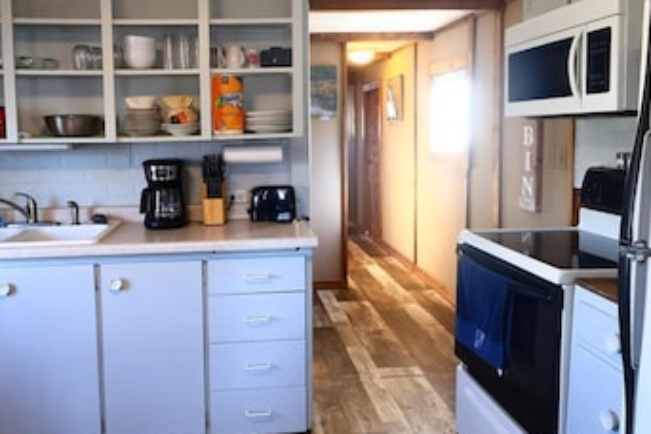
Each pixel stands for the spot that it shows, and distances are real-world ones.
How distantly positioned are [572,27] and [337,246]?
3.07 metres

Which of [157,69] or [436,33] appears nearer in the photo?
[157,69]

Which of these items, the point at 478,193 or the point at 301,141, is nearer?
the point at 301,141

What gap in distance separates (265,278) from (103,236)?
2.55ft

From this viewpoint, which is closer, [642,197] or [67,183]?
[642,197]

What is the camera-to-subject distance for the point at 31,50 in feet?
8.55

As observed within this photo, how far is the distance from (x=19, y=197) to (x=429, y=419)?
2397mm

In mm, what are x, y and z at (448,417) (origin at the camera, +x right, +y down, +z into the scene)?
(594, 978, 2762)

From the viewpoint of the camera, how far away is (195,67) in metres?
2.63

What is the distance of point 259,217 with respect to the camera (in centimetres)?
282

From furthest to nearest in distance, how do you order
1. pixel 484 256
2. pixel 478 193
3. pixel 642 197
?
pixel 478 193 > pixel 484 256 > pixel 642 197

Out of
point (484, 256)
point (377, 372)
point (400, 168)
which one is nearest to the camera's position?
point (484, 256)

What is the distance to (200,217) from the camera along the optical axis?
2856mm

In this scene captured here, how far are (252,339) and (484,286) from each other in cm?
103

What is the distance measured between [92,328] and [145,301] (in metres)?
0.25

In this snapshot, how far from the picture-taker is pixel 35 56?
8.53 feet

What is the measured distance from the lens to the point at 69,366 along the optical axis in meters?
2.31

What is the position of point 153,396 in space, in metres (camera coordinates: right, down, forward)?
(-0.78, 0.79, 2.39)

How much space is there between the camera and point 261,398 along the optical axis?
248 centimetres

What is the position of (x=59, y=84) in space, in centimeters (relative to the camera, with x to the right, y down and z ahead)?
(-142, -71, 266)

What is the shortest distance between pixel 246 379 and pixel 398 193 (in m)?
3.71

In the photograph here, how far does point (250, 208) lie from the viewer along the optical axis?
9.43 ft

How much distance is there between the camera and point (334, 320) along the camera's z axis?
403 centimetres
